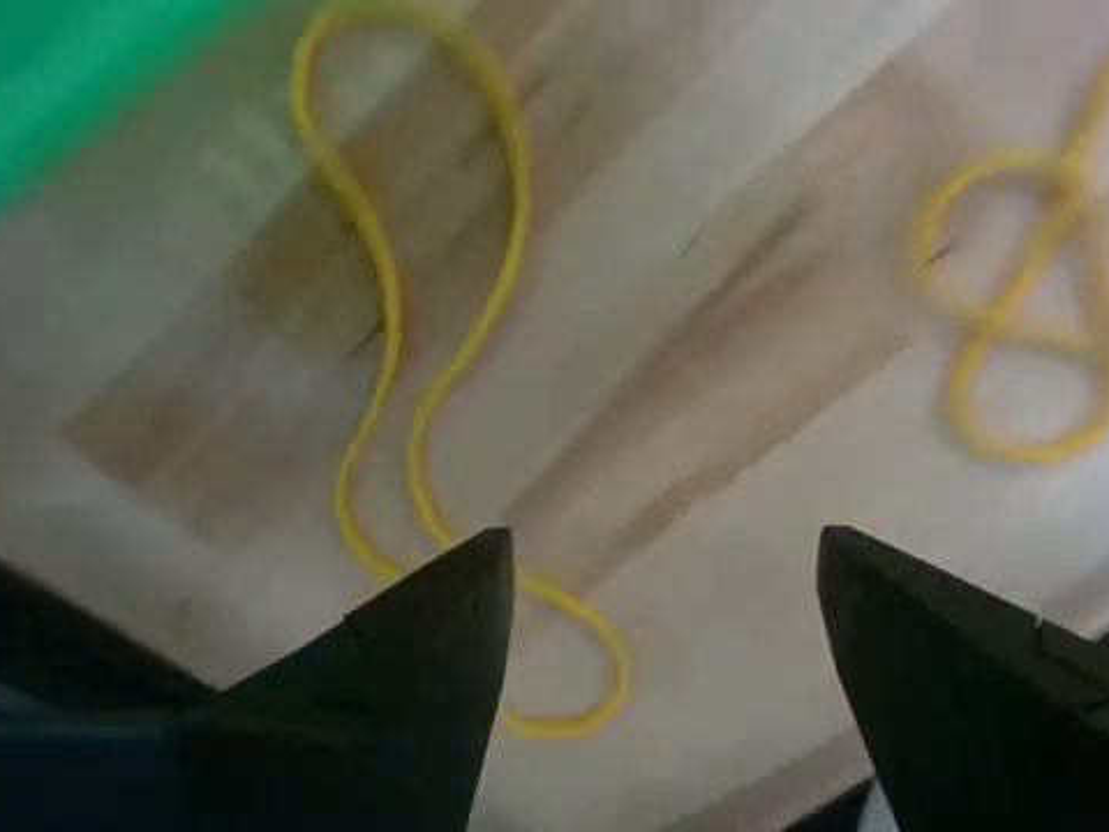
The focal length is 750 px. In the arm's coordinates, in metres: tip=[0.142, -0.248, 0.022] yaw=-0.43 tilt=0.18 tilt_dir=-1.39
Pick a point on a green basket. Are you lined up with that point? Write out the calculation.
Green basket: pixel (1, 77)
Going straight down, the gripper lands at: (641, 440)
Gap right in the image ~ -0.089 m
Gap up in the image ~ 0.063 m
Image right, in the arm's axes = (cos(yaw), sin(yaw)) = (cos(-0.43), sin(-0.43)) = (0.909, -0.417)
Image up, in the arm's axes = (-sin(yaw), cos(yaw)) = (0.417, 0.909)
Move = gap right * image right + gap up * image up = -0.089 * (0.909, -0.417) + 0.063 * (0.417, 0.909) = (-0.055, 0.094) m
Target = tip + move = (0.142, -0.248) + (-0.055, 0.094) = (0.087, -0.154) m
Distance to move = sqrt((-0.055)**2 + 0.094**2) = 0.109 m
Lined up (within 0.02 m)? 0.109 >= 0.02, so no
